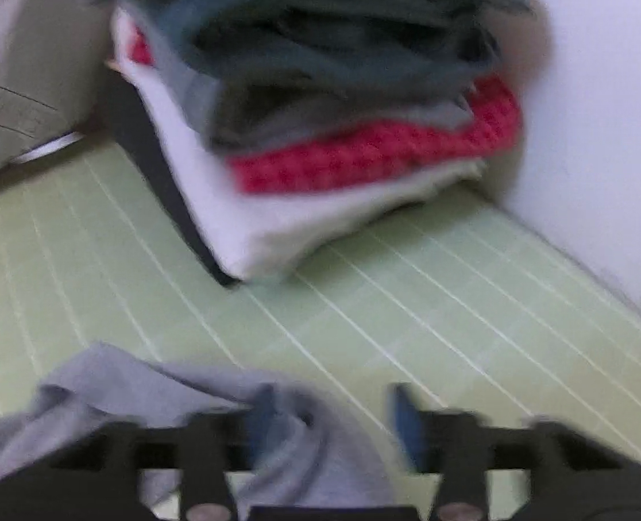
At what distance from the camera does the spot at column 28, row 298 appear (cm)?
I'd estimate 21.6 centimetres.
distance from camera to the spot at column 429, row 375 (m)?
It's roughly 0.201 metres from the lens.
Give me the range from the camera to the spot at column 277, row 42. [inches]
The depth is 9.0 inches.
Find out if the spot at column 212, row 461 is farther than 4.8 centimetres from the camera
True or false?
True
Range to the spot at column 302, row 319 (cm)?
I'd estimate 22.1 centimetres.
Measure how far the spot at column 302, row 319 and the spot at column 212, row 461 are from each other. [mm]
I'd say 154 millimetres.
